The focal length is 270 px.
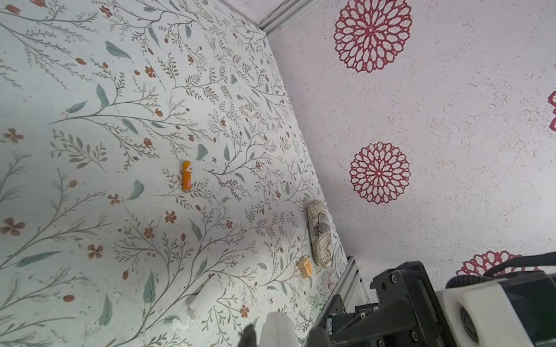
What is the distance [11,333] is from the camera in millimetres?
196

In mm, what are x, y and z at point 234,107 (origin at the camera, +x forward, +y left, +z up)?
(556, 88, 122)

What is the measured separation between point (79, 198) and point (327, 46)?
2.472 feet

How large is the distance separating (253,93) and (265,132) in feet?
0.309

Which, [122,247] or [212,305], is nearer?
[122,247]

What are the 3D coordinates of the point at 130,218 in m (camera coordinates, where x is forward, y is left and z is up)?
(0.300, 0.162, -0.047)

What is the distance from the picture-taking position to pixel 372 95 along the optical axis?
780mm

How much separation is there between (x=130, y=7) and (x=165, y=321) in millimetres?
410

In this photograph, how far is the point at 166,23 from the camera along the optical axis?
470 millimetres

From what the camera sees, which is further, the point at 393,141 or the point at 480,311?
the point at 393,141

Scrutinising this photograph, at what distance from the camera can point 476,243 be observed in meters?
0.691

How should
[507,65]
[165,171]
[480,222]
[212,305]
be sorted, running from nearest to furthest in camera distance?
[212,305], [165,171], [507,65], [480,222]

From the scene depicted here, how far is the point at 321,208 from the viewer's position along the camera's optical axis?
66.9cm

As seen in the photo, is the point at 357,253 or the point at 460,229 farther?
the point at 357,253

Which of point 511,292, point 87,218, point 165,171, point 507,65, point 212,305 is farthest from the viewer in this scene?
point 507,65

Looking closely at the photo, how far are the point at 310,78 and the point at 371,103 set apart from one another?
0.674 ft

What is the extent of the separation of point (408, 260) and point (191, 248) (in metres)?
0.671

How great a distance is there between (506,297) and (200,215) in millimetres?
340

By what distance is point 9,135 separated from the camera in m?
0.241

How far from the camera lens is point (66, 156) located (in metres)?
0.271

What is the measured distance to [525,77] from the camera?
2.033 ft

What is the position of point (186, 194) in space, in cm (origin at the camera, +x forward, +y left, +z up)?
(37.7, 12.6, -2.8)

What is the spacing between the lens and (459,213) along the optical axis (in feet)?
2.307
